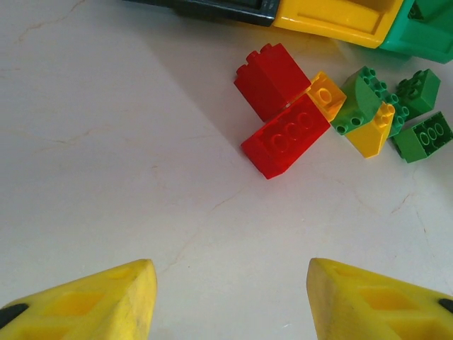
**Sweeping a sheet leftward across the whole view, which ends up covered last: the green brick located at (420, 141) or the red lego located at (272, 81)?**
The red lego

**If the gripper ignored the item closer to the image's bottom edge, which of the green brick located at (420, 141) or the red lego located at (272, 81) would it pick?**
The red lego

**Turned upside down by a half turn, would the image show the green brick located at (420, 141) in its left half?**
Yes

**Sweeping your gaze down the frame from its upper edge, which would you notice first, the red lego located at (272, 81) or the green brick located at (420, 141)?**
The red lego

